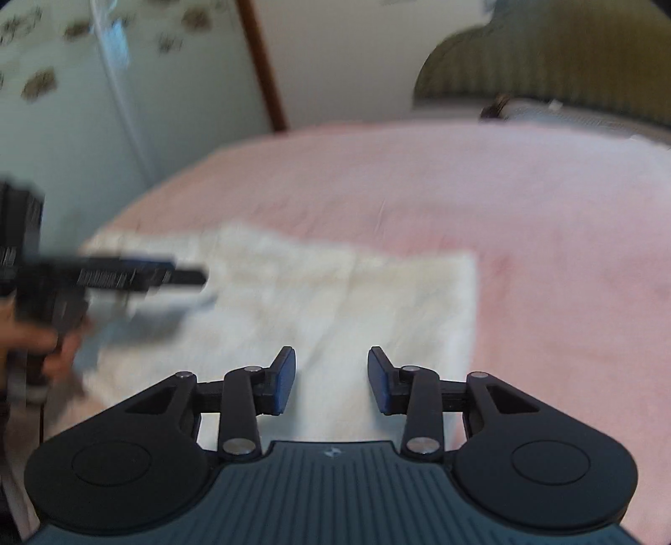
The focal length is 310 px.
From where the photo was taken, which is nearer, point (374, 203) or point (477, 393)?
point (477, 393)

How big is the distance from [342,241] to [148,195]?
553mm

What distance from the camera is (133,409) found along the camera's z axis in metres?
0.07

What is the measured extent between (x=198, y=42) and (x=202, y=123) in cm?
40.3

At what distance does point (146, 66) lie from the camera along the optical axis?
0.82 meters

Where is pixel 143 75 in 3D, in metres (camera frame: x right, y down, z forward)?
(-0.697, -0.772, 0.822)

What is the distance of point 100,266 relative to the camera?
0.615 ft

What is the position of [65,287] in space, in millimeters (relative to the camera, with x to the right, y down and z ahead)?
(-197, 3, 172)

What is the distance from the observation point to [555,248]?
8.68 inches

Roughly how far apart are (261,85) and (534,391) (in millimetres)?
1739

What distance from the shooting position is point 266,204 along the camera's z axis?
1.381 ft

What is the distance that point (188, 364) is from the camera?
0.571 feet

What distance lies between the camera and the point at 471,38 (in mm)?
878

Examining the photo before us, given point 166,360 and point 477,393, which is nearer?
point 477,393

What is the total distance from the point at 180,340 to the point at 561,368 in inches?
9.47

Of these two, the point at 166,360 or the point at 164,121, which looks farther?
the point at 164,121

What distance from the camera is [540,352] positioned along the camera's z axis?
0.16m

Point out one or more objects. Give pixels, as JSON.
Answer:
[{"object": "pants", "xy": [335, 293]}, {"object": "glass wardrobe door", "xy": [84, 105]}]
